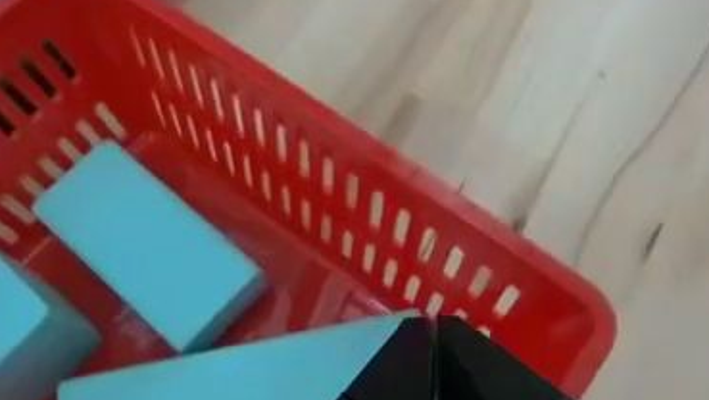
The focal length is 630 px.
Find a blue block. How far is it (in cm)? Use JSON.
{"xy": [164, 258], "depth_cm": 16.1}
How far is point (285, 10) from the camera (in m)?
0.214
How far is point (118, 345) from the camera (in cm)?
16.9
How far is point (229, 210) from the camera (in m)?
0.184
